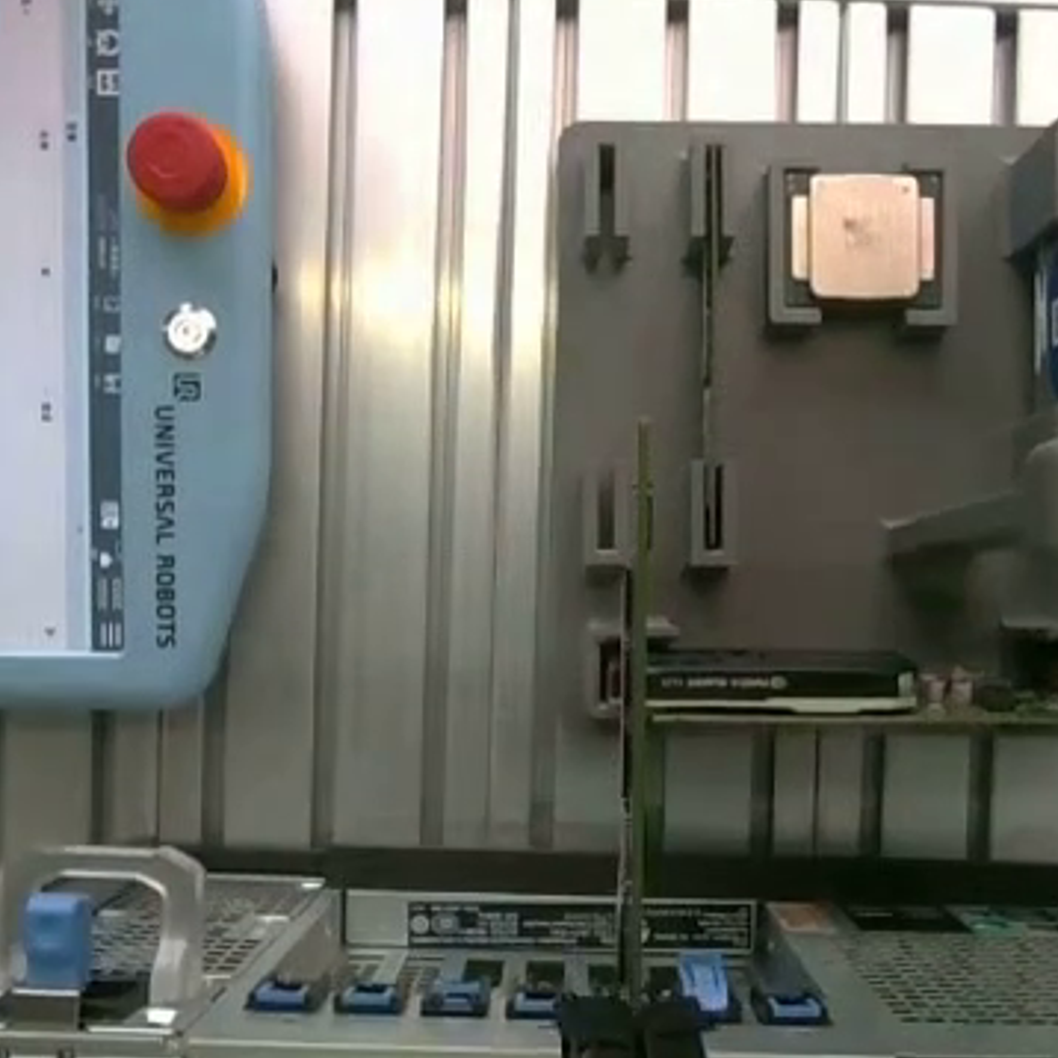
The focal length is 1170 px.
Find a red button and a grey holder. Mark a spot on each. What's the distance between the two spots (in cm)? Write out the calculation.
Red button: at (175, 155), depth ≈ 35.7 cm
Grey holder: at (161, 870), depth ≈ 28.5 cm
Offset in the image plane ≈ 20.9 cm
Depth offset = 35.7 - 28.5 = 7.2 cm
Straight-line distance = sqrt(offset in the image plane^2 + depth offset^2) = sqrt(20.9^2 + 7.2^2) = 22.1 cm
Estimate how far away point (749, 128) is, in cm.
41.1
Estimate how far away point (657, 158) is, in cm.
41.0
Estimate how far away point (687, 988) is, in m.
0.284
